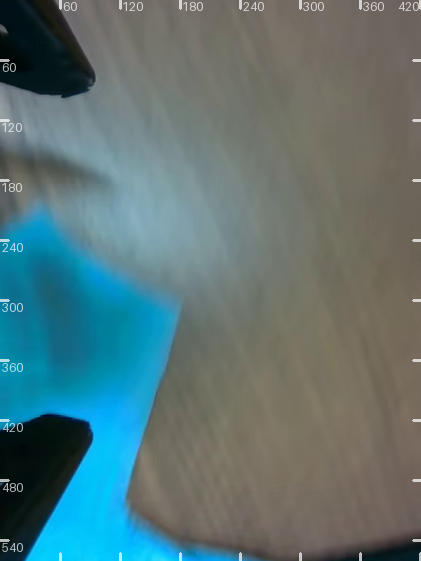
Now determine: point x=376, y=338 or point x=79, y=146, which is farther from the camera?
Point x=376, y=338
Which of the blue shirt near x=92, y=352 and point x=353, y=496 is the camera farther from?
Point x=353, y=496
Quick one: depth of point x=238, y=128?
17.2 centimetres
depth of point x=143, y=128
16.1 centimetres
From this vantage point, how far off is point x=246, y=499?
18.1 centimetres
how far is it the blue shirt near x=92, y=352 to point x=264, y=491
10.4 centimetres
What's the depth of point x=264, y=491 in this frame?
18.3 centimetres
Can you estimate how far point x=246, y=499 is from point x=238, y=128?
17.2 centimetres
